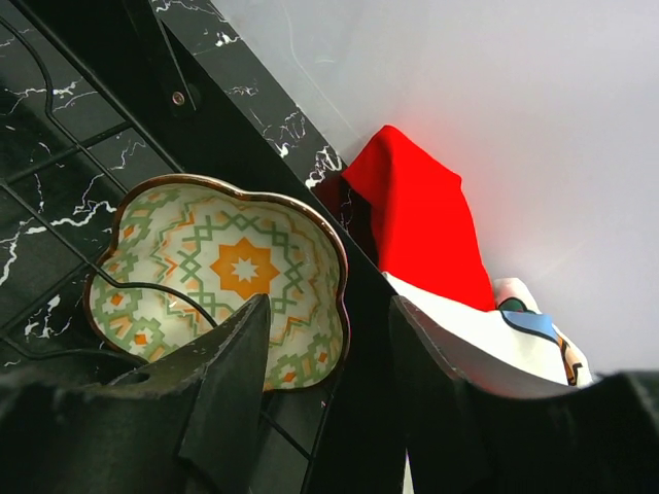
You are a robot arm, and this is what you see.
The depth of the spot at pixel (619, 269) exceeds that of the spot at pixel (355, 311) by 190 millimeters.
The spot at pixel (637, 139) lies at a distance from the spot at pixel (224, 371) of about 372 millimeters.
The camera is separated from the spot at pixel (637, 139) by 319 millimeters.
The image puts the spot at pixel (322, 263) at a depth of 151 millimeters.
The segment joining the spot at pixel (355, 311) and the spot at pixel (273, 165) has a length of 79 millimeters.
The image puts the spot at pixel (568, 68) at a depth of 304 millimeters.
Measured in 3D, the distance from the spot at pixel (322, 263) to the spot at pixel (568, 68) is 279 millimeters.
